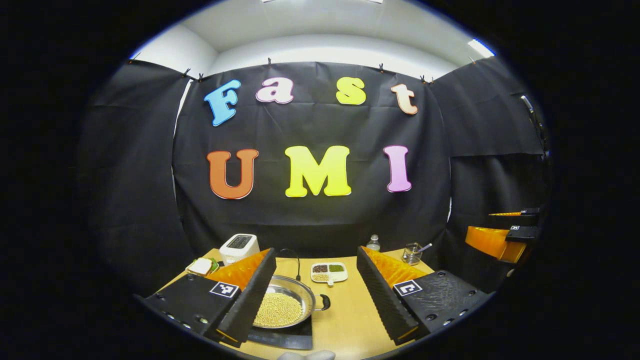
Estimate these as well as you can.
Find the distance between point (362, 101) and point (347, 149). (in centimeters) 37.7
Say the depth of point (200, 97). (in centimeters) 71.1
distance from camera to point (347, 149)? (in centimeters) 83.1
Guess how far point (385, 224) is from the lens. (in centimeters) 84.7
What's the range from the camera to point (336, 123)? (in centimeters) 82.8
What's the depth to point (362, 101)? (in centimeters) 82.9
